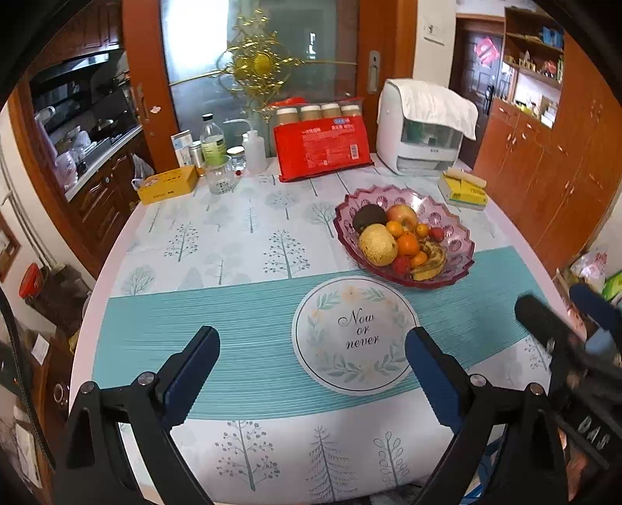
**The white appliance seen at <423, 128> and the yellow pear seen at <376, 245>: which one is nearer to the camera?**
The yellow pear

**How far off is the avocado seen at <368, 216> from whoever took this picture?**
41.7 cm

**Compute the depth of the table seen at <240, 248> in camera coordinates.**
46.6 cm

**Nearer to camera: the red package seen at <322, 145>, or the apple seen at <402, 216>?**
The apple

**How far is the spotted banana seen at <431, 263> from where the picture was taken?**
36.2 cm

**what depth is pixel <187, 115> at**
59.7 cm

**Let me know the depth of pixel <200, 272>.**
42.7 cm

